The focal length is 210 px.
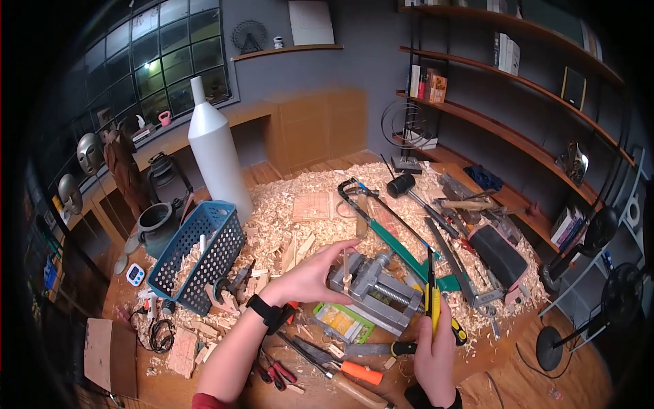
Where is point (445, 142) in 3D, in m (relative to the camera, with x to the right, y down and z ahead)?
(0.827, -0.670, 1.412)

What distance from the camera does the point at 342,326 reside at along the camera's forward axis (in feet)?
1.17

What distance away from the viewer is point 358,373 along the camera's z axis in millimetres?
313

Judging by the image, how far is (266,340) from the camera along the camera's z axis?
1.219 feet

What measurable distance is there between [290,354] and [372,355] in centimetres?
16.1

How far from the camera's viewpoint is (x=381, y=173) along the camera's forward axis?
0.77m

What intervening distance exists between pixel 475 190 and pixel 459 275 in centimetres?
48.4

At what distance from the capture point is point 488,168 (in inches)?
52.20

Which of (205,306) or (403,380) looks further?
(205,306)

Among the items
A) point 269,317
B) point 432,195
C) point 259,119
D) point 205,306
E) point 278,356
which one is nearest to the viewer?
point 269,317

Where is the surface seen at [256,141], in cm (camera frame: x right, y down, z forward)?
(-92.9, -95.3, 206.1)

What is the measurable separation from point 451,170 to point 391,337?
0.77 metres

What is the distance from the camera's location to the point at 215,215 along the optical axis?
20.61 inches

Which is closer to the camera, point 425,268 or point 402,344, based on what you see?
point 402,344

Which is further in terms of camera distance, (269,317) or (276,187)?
(276,187)

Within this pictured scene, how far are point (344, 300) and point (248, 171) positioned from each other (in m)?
2.22

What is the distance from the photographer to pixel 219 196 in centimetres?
50.5

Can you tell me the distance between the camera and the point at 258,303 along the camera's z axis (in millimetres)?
285

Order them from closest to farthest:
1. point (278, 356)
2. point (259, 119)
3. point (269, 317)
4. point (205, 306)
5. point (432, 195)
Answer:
1. point (269, 317)
2. point (278, 356)
3. point (205, 306)
4. point (432, 195)
5. point (259, 119)

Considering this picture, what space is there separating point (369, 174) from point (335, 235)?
32.7cm

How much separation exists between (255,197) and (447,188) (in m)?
0.67

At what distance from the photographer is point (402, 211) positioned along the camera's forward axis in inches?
23.80

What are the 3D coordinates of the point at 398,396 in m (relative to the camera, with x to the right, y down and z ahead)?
(0.109, 0.319, 0.290)
